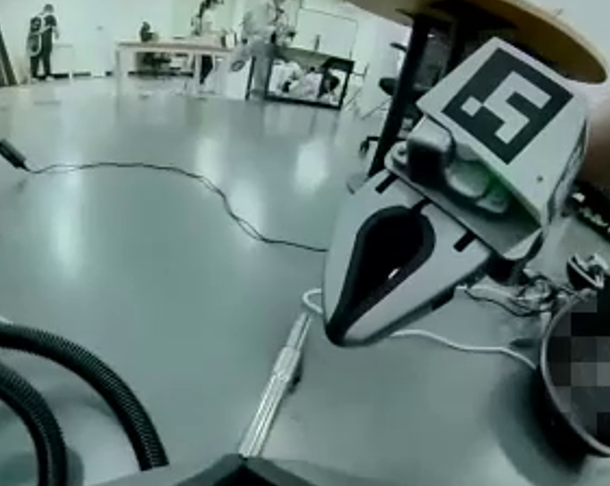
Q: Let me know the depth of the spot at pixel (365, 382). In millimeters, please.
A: 548 millimetres.
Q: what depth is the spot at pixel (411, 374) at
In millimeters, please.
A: 594 millimetres.
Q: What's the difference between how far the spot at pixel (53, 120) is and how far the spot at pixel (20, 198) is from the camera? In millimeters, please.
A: 846 millimetres.
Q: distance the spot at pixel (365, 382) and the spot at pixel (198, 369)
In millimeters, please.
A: 291 millimetres.
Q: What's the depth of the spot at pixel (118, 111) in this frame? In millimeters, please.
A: 1957 millimetres.
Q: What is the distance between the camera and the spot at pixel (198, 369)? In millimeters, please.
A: 479 millimetres.
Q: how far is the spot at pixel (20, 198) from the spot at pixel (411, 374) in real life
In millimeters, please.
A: 1169 millimetres.
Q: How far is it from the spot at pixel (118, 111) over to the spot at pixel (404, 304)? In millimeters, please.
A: 2375 millimetres.
